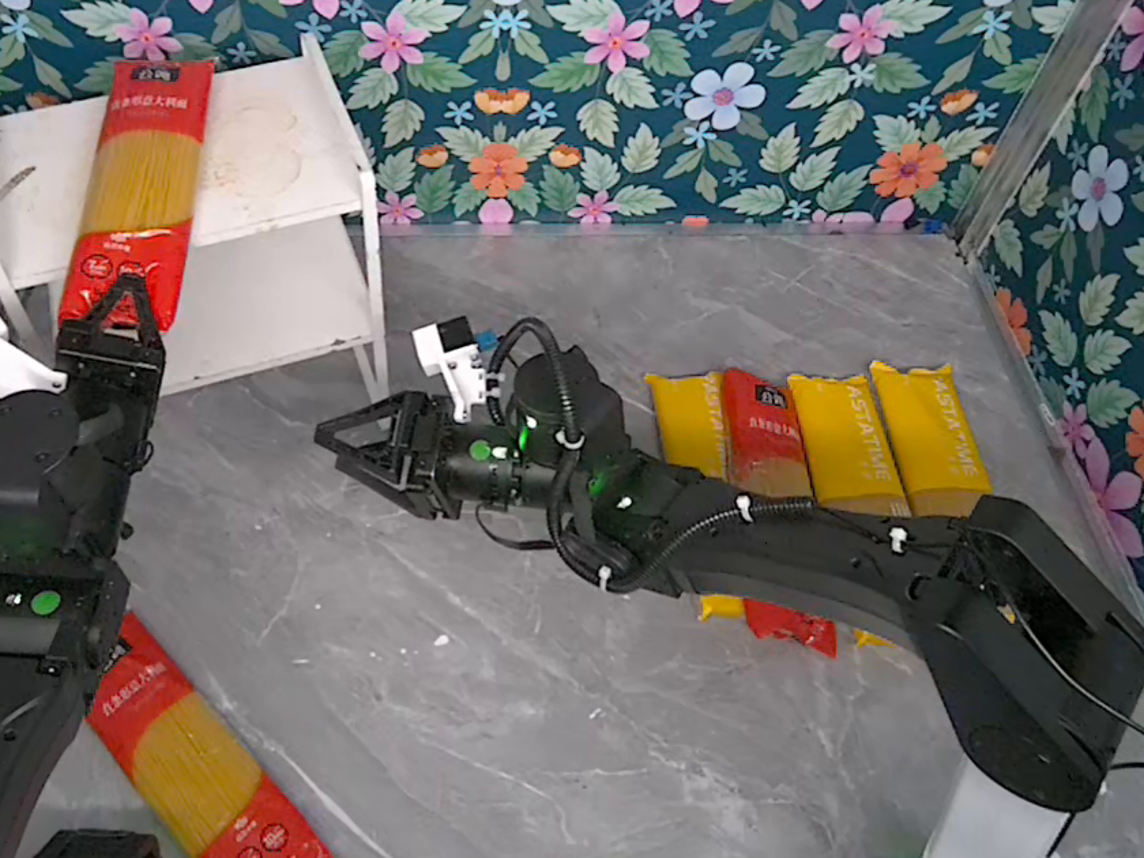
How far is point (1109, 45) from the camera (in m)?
1.020
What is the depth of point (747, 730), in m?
0.863
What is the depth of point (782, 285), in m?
1.175
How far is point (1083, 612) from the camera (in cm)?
49.2
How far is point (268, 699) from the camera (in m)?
0.888
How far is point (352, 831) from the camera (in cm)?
81.5
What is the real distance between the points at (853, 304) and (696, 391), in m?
0.254
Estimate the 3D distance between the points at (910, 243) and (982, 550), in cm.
79.2
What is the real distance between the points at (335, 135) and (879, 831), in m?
0.722
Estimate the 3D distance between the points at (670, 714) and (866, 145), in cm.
69.2
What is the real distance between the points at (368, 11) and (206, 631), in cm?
63.8
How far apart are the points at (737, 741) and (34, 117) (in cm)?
80.5
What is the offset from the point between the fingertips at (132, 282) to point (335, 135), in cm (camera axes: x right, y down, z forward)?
13.7, -12.5, 9.6
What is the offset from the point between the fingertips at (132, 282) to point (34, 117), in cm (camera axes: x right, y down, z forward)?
-12.4, -14.6, 12.7
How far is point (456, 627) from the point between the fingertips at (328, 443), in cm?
26.0
